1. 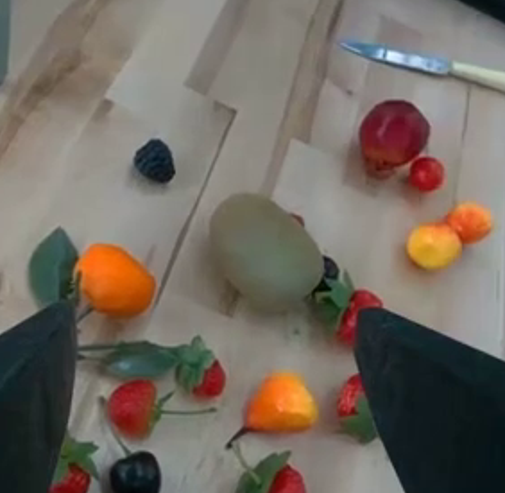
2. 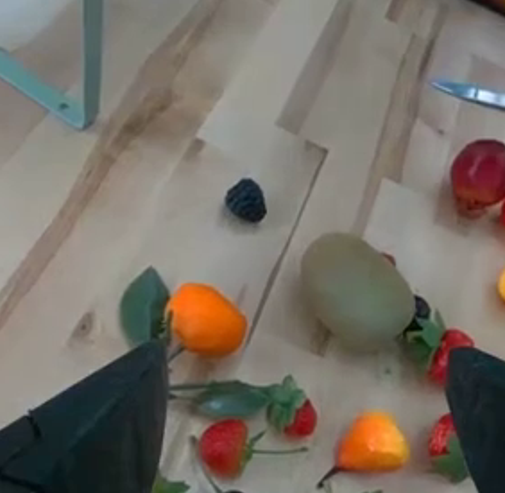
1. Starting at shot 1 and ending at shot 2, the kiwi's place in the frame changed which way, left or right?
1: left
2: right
2
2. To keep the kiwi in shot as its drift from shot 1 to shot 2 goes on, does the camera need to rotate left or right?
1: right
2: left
1
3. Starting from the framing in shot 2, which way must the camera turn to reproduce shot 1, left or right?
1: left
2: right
2
